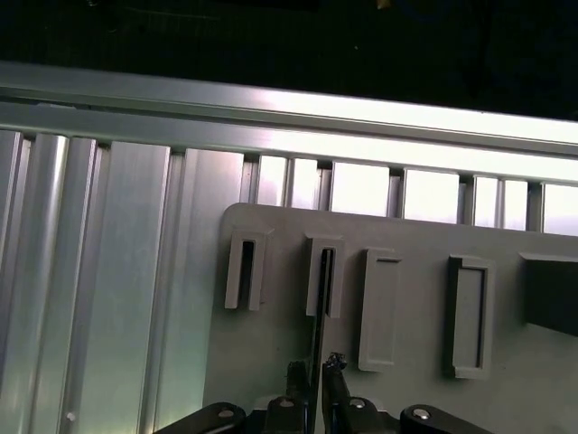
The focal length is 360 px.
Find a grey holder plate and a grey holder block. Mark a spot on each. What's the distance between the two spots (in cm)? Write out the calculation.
Grey holder plate: pixel (434, 302), depth ≈ 18.5 cm
Grey holder block: pixel (472, 279), depth ≈ 17.8 cm
Gap in the image plane ≈ 2.1 cm
Depth gap = 18.5 − 17.8 = 0.7 cm
Total distance = √(gap in the image plane² + depth gap²) = √(2.1² + 0.7²) = 2.2 cm
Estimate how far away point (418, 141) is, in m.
0.20
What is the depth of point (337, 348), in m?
0.18
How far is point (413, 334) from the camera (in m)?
0.18
